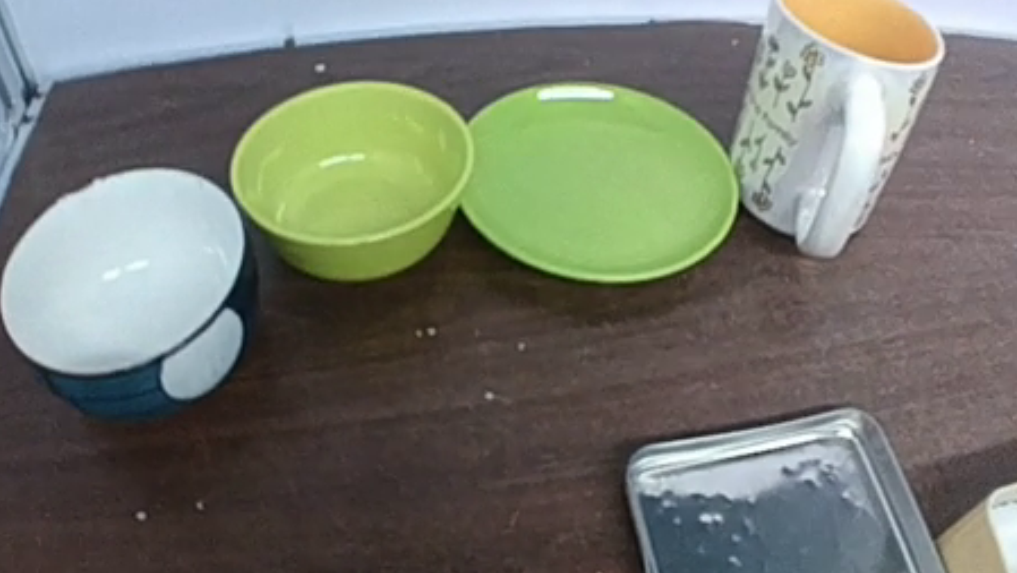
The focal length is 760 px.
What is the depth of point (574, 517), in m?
0.29
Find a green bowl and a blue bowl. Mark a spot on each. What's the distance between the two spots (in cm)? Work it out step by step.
Green bowl: at (349, 173), depth ≈ 39.2 cm
Blue bowl: at (127, 288), depth ≈ 33.0 cm
Offset across the image ≈ 11.3 cm
Depth offset = 39.2 - 33.0 = 6.2 cm
Straight-line distance = √(offset across the image² + depth offset²) = √(11.3² + 6.2²) = 12.9 cm
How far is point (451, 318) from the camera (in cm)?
35.0
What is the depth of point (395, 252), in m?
0.33
